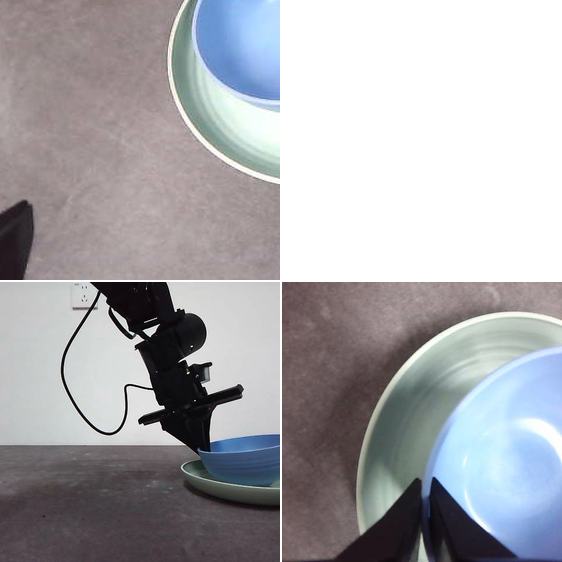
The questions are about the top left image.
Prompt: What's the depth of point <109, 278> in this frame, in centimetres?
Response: 34.5 centimetres

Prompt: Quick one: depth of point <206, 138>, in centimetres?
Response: 33.7 centimetres

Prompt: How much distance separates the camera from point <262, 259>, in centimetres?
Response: 31.5 centimetres

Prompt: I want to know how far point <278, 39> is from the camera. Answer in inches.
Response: 13.6 inches

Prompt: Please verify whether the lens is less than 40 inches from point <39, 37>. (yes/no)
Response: yes

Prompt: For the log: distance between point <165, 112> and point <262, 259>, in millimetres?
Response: 125 millimetres

